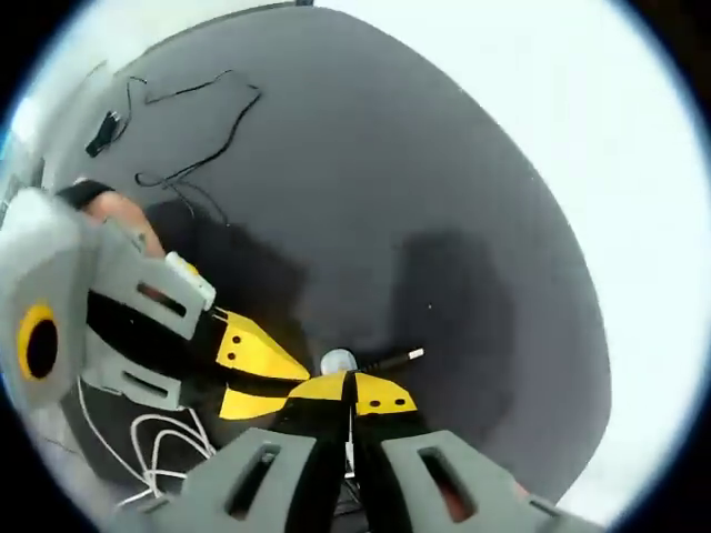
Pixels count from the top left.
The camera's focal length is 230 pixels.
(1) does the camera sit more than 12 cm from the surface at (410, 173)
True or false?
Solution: true
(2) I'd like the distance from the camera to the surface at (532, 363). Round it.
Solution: 14 cm
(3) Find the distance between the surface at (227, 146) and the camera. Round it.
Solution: 15 cm
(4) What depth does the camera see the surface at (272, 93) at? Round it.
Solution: 17 cm
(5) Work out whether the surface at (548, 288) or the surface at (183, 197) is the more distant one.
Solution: the surface at (548, 288)
